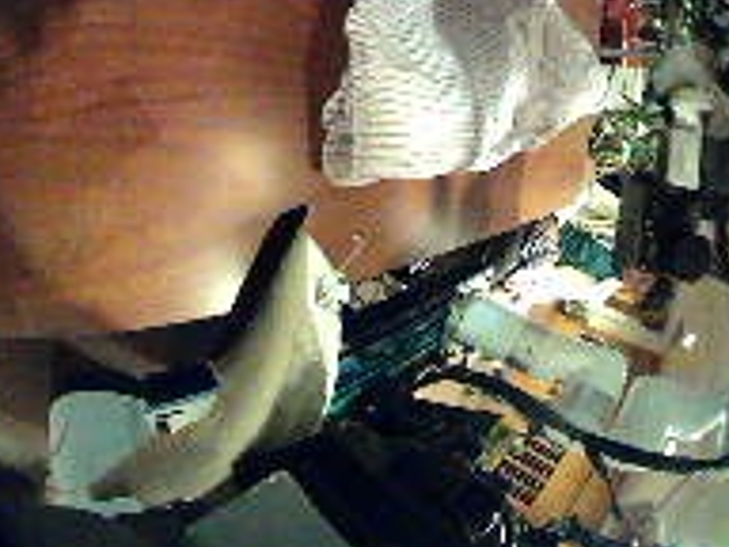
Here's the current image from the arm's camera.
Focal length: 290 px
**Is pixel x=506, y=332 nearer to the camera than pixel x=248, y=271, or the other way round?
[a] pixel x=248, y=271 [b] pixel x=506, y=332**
[a] pixel x=248, y=271

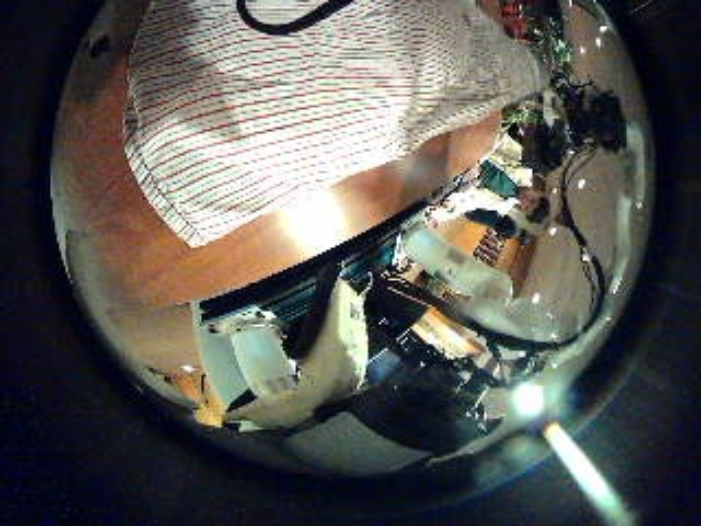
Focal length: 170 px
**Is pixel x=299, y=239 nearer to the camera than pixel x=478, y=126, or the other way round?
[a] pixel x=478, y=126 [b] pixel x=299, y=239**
[b] pixel x=299, y=239

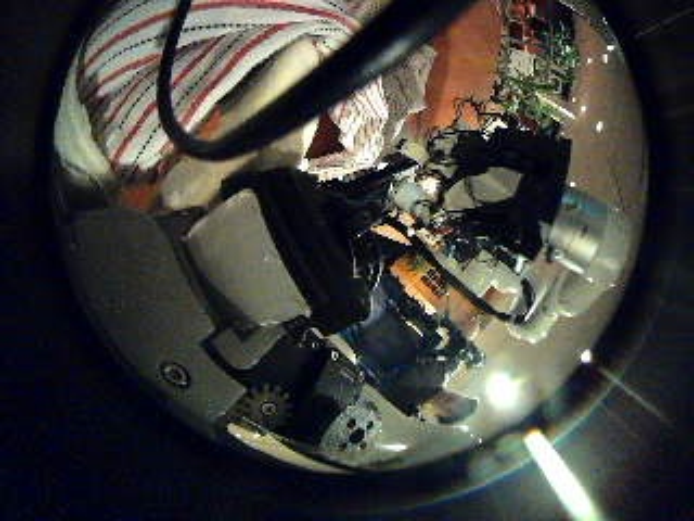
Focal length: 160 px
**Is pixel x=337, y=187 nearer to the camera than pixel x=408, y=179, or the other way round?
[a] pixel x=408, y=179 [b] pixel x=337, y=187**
[b] pixel x=337, y=187

